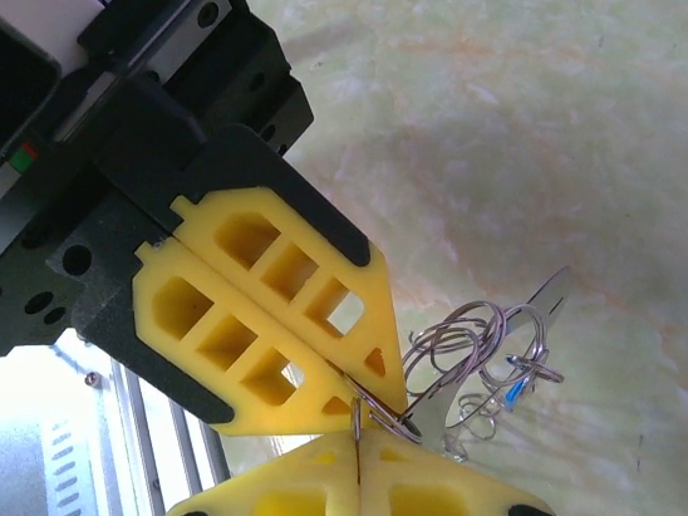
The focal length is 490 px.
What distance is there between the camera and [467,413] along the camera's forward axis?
0.915ft

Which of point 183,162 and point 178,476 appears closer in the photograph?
point 183,162

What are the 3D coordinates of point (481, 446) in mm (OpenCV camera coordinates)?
(77, 106, 272)

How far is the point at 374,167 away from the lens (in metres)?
0.36

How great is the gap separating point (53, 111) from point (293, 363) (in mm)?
72

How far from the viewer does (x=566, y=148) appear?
0.32m

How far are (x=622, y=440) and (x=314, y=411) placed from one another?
0.730 ft

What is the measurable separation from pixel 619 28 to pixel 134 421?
0.44 m

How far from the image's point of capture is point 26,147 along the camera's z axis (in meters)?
0.10

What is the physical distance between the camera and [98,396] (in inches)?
14.25

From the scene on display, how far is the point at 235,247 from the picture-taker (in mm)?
101

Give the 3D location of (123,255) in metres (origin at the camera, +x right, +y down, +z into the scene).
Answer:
(-0.043, 0.000, 0.096)

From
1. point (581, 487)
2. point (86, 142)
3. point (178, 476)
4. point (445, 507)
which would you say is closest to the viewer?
point (445, 507)

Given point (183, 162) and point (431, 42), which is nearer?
point (183, 162)

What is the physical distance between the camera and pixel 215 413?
0.10m

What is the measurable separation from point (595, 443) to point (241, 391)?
0.755ft

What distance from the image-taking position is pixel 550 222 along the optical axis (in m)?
0.31
